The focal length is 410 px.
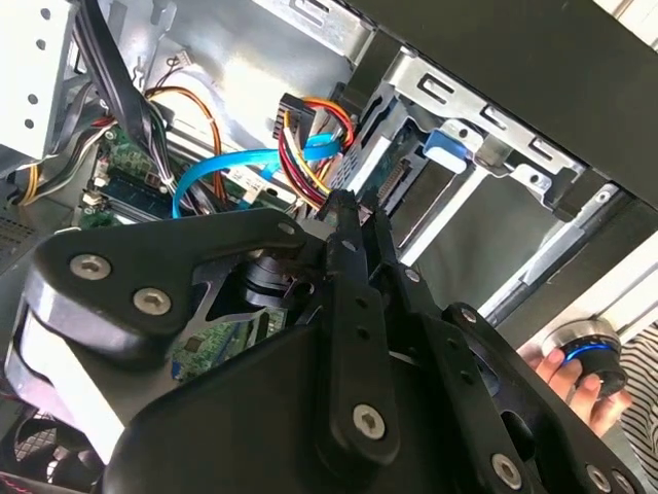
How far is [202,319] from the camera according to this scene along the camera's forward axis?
0.095 m

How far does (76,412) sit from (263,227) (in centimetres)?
5.8

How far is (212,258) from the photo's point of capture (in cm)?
8.9

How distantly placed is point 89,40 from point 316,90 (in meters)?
0.162

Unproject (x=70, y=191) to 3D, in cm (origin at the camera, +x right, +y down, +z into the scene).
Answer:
(-21.2, -4.4, 33.4)

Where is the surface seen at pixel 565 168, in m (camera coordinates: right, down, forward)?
(0.090, -0.029, 0.152)

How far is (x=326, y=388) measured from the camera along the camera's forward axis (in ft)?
0.222

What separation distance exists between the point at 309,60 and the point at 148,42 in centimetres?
10.7

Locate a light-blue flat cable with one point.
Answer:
[229, 163]

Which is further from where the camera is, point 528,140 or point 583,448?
point 528,140

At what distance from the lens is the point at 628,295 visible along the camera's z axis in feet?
1.294

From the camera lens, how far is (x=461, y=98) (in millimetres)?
134

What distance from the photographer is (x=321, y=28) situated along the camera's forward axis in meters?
0.123

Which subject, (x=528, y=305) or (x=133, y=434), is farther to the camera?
(x=528, y=305)

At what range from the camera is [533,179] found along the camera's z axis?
6.28 inches

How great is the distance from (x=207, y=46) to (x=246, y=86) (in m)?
0.036

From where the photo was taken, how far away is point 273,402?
6.6 cm

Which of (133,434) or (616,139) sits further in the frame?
(616,139)
